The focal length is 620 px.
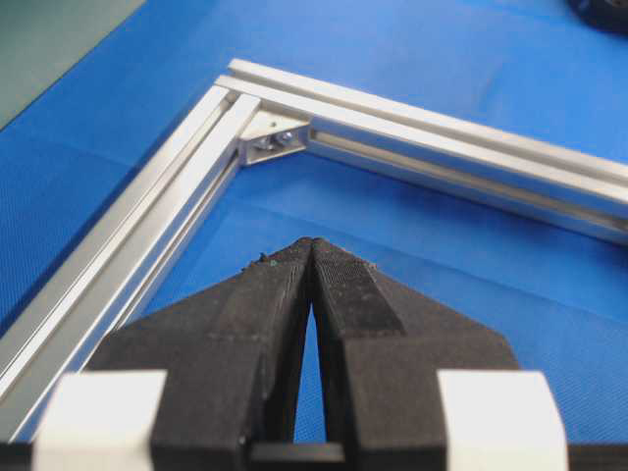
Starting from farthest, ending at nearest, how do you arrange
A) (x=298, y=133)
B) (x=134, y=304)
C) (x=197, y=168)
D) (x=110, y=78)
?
(x=110, y=78) > (x=298, y=133) > (x=197, y=168) > (x=134, y=304)

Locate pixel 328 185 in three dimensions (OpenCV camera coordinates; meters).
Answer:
(0.013, -0.024, 0.325)

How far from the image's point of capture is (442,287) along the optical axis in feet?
0.94

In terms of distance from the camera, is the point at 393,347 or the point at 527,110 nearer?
the point at 393,347

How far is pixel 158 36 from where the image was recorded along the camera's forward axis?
1.354 feet

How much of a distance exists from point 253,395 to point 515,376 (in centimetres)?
3.1

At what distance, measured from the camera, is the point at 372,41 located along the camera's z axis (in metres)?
0.42

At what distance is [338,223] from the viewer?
0.31 metres

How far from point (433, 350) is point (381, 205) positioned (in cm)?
24.2

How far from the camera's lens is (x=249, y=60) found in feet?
1.31

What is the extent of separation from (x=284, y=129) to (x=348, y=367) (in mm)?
252

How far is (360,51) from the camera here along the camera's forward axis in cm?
41.5

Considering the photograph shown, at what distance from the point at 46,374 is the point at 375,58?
286 mm

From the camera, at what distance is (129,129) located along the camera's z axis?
34.8cm

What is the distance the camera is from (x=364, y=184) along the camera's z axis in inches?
12.90

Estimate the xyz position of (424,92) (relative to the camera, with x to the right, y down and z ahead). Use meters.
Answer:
(0.076, -0.086, 0.389)

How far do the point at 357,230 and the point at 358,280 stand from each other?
0.626ft

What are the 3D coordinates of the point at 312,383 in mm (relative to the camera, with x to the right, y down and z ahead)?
(4, 61, 250)

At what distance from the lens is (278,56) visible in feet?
1.33

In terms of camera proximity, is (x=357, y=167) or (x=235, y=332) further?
(x=357, y=167)

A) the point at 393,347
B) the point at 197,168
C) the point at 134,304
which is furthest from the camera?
the point at 197,168

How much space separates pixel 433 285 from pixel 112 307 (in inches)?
5.55

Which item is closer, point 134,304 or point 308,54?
point 134,304
